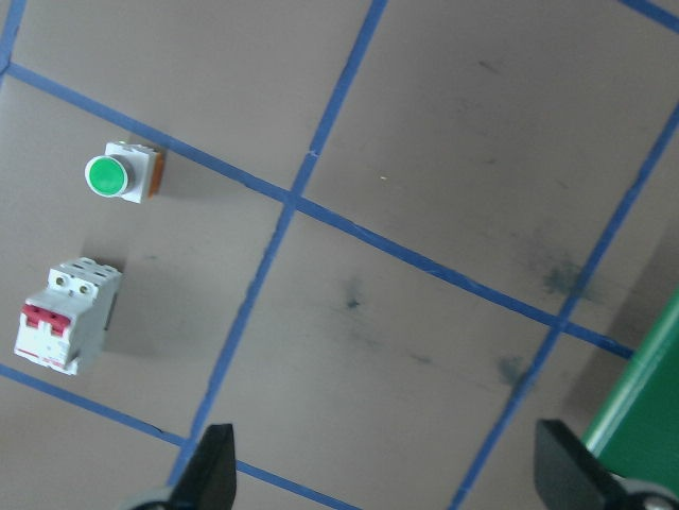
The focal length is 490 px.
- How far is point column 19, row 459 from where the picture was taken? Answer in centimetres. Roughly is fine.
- 44 cm.
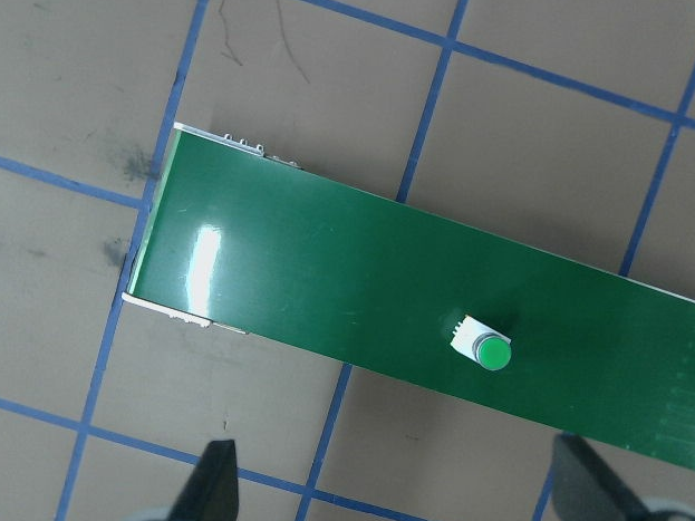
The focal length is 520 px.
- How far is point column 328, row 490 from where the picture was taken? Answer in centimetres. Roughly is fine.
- 54 cm.
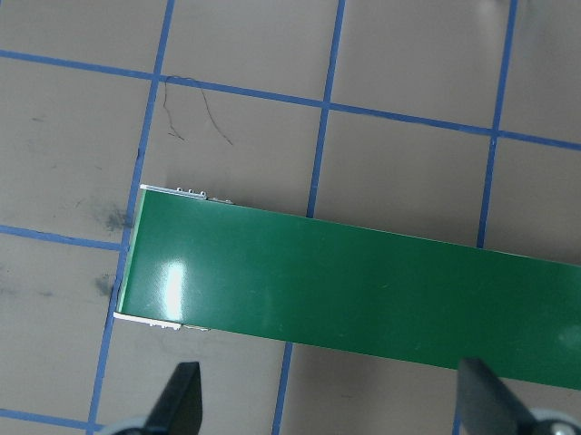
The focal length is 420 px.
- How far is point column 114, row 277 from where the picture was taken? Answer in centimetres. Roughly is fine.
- 56 cm.
